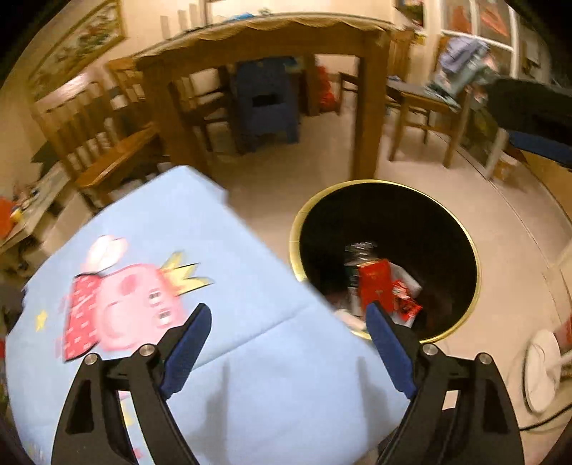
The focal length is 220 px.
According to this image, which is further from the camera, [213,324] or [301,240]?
[301,240]

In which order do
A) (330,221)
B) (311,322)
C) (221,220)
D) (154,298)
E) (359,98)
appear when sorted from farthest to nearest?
(359,98) > (330,221) > (221,220) > (154,298) > (311,322)

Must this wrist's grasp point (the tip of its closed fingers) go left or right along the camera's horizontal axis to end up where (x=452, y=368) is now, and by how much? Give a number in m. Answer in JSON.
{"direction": "right", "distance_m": 0.060}

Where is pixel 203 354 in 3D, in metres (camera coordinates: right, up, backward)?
(-0.064, -0.083, -0.146)

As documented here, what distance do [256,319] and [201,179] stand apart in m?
0.250

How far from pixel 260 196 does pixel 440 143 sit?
60.12 inches

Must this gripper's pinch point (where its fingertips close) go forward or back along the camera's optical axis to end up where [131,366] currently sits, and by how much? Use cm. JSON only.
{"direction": "back", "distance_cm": 7.7}

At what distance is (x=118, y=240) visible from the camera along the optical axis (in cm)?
23.9

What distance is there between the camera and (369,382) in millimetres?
123

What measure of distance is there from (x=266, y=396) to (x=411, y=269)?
334 millimetres

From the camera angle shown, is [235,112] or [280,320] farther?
[235,112]

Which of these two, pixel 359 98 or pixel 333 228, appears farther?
pixel 359 98

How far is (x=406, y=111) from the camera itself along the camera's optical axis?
0.874 m

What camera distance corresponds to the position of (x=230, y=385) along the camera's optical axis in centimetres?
12.9

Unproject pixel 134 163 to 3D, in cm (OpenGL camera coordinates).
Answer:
(-56.5, 30.6, -62.3)

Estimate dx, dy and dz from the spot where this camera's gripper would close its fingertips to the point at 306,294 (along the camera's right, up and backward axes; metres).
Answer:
(0.016, -0.004, -0.045)

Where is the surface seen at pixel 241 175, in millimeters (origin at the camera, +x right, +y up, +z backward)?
(-263, 406, -1193)

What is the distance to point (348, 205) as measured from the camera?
32.4 cm

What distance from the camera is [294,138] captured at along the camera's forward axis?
52.93 inches

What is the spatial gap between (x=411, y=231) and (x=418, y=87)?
1.366m

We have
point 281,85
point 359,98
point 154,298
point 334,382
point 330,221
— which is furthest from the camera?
point 281,85

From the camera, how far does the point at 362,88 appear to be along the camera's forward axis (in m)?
0.577

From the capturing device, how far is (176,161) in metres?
0.716

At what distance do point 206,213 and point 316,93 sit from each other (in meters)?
1.897

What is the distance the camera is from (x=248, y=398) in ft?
0.403

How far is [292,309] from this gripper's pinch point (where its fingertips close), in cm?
4.0

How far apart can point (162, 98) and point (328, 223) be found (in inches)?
27.05
